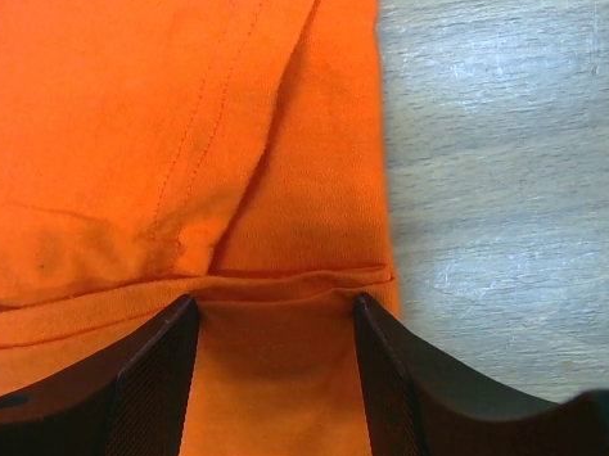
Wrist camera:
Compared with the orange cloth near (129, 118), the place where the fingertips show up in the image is lower.
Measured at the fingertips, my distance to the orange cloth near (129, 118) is 6.8 centimetres.
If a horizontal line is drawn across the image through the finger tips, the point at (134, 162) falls above it.
